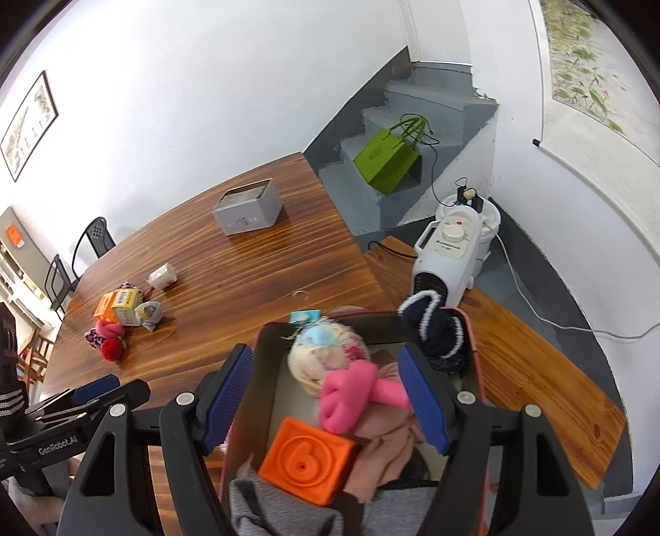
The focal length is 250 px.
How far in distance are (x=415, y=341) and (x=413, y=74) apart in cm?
201.6

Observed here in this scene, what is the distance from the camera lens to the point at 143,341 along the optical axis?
1.091 feet

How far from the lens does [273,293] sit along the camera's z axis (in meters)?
0.326

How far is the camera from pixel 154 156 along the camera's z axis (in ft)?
4.819

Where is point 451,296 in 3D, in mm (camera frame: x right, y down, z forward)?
(223, 26, 408)

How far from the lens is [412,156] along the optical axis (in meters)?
0.938

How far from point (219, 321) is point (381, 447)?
25.9 cm

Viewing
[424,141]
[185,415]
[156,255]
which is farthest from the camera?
[424,141]

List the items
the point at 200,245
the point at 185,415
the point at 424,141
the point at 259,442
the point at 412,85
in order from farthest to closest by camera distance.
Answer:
the point at 412,85 → the point at 424,141 → the point at 200,245 → the point at 259,442 → the point at 185,415

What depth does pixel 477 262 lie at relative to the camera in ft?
3.374

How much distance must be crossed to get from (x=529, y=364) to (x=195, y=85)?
2.189 m

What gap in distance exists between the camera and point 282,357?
25.0 centimetres

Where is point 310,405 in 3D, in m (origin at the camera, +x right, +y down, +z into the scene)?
(-0.013, 0.114, 0.214)

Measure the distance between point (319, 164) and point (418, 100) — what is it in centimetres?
94.1

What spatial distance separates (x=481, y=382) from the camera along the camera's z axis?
13.7 centimetres

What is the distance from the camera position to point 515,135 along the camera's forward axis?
0.719 metres

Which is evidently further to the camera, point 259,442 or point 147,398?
point 259,442

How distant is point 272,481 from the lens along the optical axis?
0.430ft

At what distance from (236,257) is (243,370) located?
334 mm

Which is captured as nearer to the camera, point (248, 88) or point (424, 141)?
point (424, 141)

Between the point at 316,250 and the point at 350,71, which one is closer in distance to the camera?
the point at 316,250

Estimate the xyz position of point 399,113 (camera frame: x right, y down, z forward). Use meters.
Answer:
(0.491, -1.101, 1.344)

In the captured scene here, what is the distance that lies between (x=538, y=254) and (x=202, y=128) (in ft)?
7.134
